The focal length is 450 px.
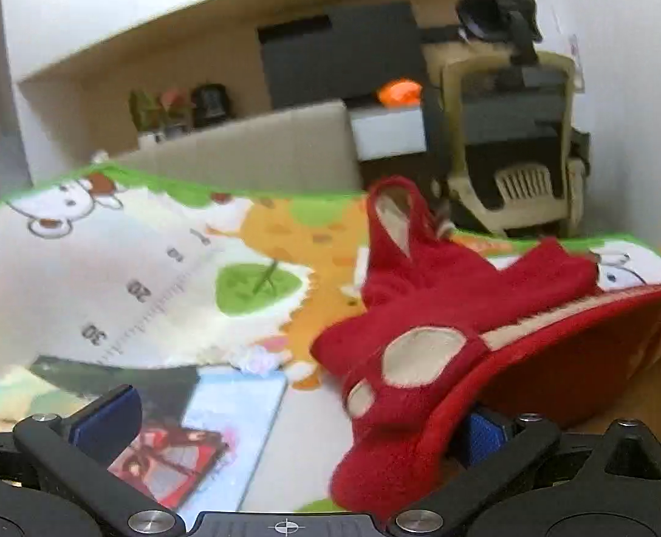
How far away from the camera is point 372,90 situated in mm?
1818

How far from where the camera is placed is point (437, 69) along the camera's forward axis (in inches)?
72.26

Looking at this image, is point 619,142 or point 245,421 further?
point 619,142

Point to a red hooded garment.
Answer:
(436, 292)

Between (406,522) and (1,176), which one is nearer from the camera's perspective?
(406,522)

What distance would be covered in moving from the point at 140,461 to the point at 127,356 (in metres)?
0.21

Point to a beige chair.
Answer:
(515, 140)

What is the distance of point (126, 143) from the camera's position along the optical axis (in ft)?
7.02

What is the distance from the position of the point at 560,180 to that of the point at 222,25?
1560 mm

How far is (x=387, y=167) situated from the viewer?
166.2cm

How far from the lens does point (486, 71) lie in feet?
3.54

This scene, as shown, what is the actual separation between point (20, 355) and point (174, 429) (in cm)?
24.5

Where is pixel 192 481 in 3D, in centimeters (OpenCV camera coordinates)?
(-9.6, 15.3, 29.1)

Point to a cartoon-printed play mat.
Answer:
[53, 268]

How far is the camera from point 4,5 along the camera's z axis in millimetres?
1514

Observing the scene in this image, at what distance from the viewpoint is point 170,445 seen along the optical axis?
1.076 ft

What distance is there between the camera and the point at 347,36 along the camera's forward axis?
5.897 feet

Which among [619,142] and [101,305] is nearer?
[101,305]

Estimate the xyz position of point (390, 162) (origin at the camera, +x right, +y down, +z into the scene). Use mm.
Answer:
(225, -392, 1652)

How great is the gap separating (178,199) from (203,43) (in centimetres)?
149.6

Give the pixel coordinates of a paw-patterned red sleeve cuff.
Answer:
(406, 365)
